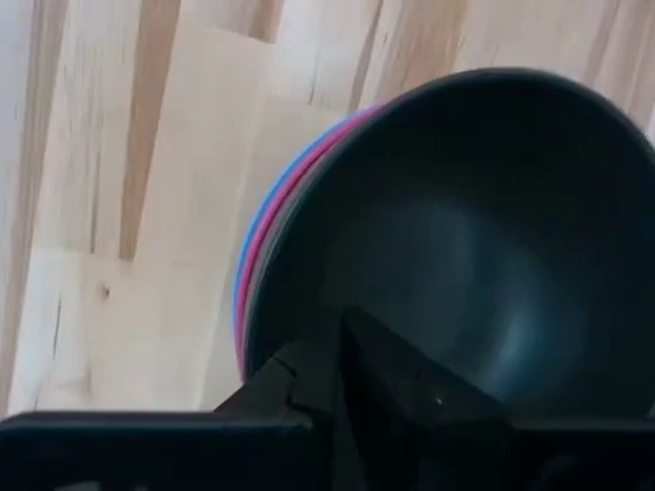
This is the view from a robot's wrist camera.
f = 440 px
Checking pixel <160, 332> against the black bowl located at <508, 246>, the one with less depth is the black bowl located at <508, 246>.
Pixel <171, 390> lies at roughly 8.6 in from the camera.
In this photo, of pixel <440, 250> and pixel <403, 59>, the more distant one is pixel <403, 59>.
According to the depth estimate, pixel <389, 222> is 6.2 in from the camera.
